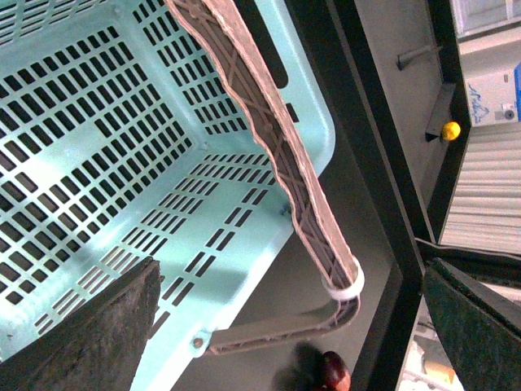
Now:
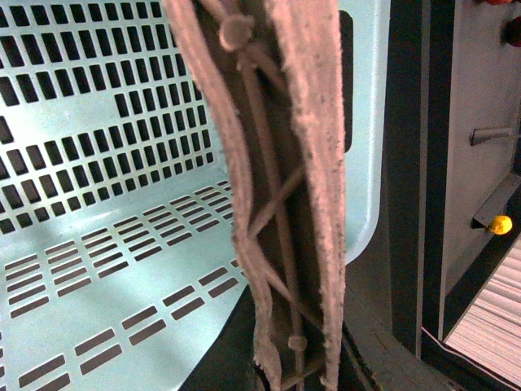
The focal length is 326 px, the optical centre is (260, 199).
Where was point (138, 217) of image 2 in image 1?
[156, 209]
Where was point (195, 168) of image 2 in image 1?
[181, 155]
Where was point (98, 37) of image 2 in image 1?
[70, 72]
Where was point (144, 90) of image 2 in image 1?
[120, 105]
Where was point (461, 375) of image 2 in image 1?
[460, 264]
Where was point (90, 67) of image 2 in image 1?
[73, 98]
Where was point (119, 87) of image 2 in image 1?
[100, 108]
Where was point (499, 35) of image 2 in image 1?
out of view
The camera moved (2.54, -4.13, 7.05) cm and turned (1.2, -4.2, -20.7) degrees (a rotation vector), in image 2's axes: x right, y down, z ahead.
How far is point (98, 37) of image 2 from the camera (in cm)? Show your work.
Same point in image 1: (70, 72)
Lens distortion: small
Corrected for the turn = (70, 72) rotated by (-1.2, 4.2, 20.7) degrees = (154, 32)
Shift in x = 154 − 98 = 56 px
Pixels from centre = 154 − 260 = -106 px
Depth = (focal length × move right − pixels from centre × move ahead) ÷ shift = (326 × 2.54 − (-106) × 7.05) ÷ 56 = (828.04 − (-747.3)) ÷ 56 = 1575.34 ÷ 56 = 28.1 cm
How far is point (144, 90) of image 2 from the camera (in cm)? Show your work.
Same point in image 1: (120, 105)
Lens distortion: small
Corrected for the turn = (120, 105) rotated by (-1.2, 4.2, 20.7) degrees = (187, 77)
Shift in x = 187 − 144 = 43 px
Pixels from centre = 187 − 260 = -73 px
Depth = (focal length × move right − pixels from centre × move ahead) ÷ shift = (326 × 2.54 − (-73) × 7.05) ÷ 43 = (828.04 − (-514.65)) ÷ 43 = 1342.69 ÷ 43 = 31.2 cm
